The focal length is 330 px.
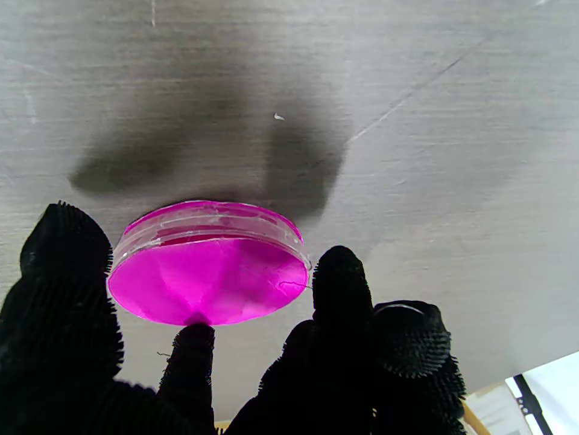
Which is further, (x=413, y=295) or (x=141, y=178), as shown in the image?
(x=413, y=295)

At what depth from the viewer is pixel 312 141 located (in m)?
0.114

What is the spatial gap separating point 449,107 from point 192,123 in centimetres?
8.2

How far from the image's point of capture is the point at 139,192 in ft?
0.378

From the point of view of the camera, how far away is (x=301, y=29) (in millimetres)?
84

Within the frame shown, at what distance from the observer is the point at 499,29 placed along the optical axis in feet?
0.315

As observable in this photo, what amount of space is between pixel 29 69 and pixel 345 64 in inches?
3.23

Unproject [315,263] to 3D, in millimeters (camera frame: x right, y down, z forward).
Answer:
(13, 25, 179)

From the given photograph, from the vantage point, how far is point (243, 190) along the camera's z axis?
126 mm

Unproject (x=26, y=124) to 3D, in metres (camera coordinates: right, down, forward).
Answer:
(-0.075, -0.027, 0.087)

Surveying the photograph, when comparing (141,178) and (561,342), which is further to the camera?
(561,342)

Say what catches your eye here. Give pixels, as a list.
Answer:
- pink dish [210,266]

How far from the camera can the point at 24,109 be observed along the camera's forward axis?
83 millimetres

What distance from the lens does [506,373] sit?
0.553 m

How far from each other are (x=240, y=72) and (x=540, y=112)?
0.339ft

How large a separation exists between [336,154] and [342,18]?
0.147 feet

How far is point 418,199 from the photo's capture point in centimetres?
15.1

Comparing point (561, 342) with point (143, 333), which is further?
point (561, 342)
